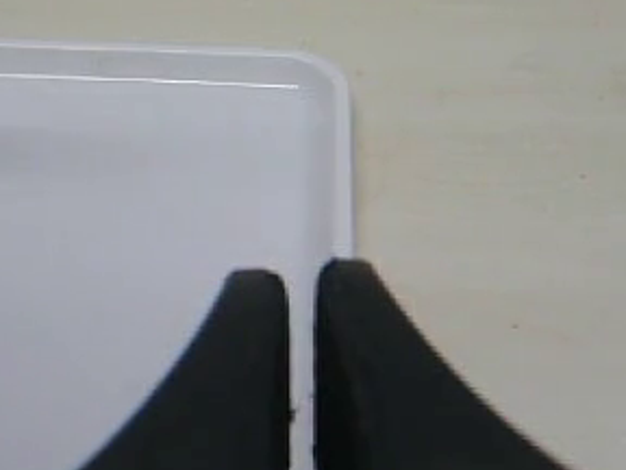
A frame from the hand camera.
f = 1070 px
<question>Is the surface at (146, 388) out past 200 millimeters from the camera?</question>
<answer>Yes.</answer>
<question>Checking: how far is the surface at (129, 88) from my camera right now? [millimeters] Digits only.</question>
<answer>466</answer>
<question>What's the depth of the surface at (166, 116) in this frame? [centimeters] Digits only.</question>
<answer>45</answer>
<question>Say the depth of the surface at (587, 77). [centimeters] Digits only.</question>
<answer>49</answer>
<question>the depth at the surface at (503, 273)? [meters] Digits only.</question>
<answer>0.40</answer>
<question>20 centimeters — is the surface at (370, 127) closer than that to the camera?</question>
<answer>No.</answer>
